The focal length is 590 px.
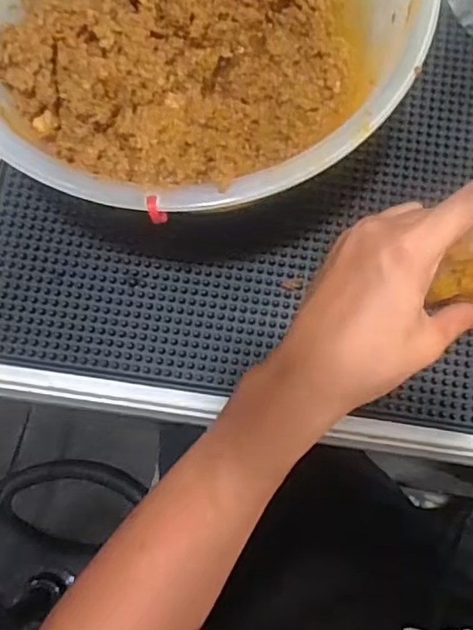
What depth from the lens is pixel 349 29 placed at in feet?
1.16

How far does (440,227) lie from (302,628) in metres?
0.25

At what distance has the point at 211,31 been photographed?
14.27 inches

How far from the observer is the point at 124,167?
308 mm

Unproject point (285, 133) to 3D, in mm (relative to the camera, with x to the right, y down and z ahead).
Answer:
(28, -101, 330)

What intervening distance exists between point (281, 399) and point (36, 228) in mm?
194

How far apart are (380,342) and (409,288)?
0.096ft

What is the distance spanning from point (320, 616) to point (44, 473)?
792mm

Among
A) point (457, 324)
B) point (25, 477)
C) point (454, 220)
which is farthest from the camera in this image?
point (25, 477)

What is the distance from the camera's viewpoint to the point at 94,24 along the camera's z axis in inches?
13.03

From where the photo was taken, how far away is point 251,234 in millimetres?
366

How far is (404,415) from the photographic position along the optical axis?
33.2 centimetres

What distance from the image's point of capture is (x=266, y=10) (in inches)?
14.51

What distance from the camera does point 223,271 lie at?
1.192 feet

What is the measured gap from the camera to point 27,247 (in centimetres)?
37.6

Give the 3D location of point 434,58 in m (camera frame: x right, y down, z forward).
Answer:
(0.133, -0.171, 0.385)

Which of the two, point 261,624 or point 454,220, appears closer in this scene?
point 454,220

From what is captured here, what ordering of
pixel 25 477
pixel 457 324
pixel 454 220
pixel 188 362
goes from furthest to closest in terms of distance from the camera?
pixel 25 477 → pixel 188 362 → pixel 457 324 → pixel 454 220

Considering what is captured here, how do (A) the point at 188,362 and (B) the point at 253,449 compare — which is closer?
(B) the point at 253,449

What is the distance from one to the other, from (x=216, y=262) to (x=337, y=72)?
0.14 meters

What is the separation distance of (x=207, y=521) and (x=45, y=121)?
8.89 inches

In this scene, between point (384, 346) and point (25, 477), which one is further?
point (25, 477)

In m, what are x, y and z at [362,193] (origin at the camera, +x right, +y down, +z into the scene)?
(0.081, -0.077, 0.370)
